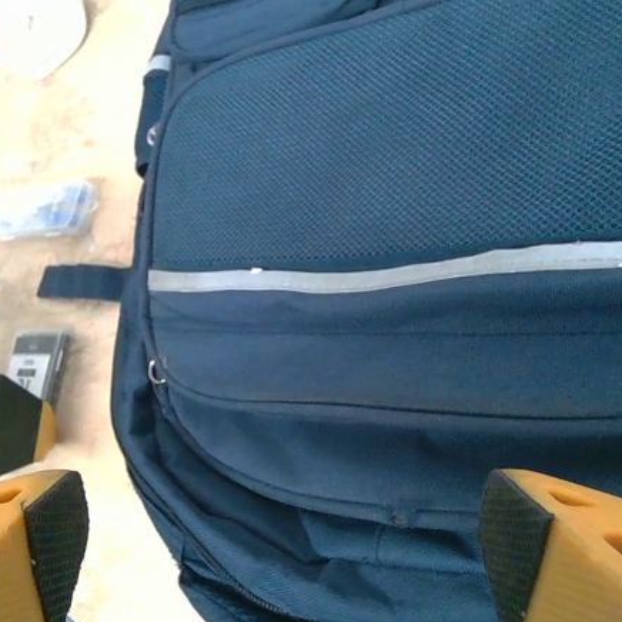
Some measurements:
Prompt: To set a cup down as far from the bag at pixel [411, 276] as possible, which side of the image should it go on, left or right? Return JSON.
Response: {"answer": "left"}

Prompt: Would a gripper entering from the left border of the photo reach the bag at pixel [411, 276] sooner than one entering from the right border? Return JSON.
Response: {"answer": "no"}

